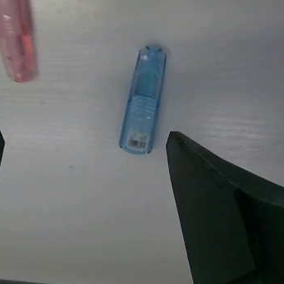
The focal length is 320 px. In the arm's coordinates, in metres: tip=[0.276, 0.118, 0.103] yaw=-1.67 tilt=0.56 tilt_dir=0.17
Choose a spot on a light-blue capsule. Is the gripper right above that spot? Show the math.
Light-blue capsule: at (144, 99)
Spot straight below the gripper: (112, 76)
Error right in the image: about 0.025 m
Error up in the image: about -0.014 m
Image right, in the arm's axes = (cos(yaw), sin(yaw)) = (cos(-1.67), sin(-1.67)) = (-0.099, -0.995)
Image up, in the arm's axes = (-sin(yaw), cos(yaw)) = (0.995, -0.099)
Move = error right * image right + error up * image up = 0.025 * (-0.099, -0.995) + (-0.014) * (0.995, -0.099) = (-0.016, -0.023) m
New position = tip + move = (0.276, 0.118) + (-0.016, -0.023) = (0.260, 0.095) m
Distance to move = sqrt((-0.016)^2 + (-0.023)^2) = 0.028 m
Lined up (within 0.02 m)? 0.028 >= 0.02, so no
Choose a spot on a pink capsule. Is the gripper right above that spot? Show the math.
Pink capsule: at (13, 25)
Spot straight below the gripper: (112, 76)
Error right in the image: about -0.075 m
Error up in the image: about 0.038 m
Image right, in the arm's axes = (cos(yaw), sin(yaw)) = (cos(-1.67), sin(-1.67)) = (-0.099, -0.995)
Image up, in the arm's axes = (-sin(yaw), cos(yaw)) = (0.995, -0.099)
Move = error right * image right + error up * image up = -0.075 * (-0.099, -0.995) + 0.038 * (0.995, -0.099) = (0.045, 0.071) m
New position = tip + move = (0.276, 0.118) + (0.045, 0.071) = (0.321, 0.189) m
Distance to move = sqrt(0.045^2 + 0.071^2) = 0.084 m
Lined up (within 0.02 m)? 0.084 >= 0.02, so no
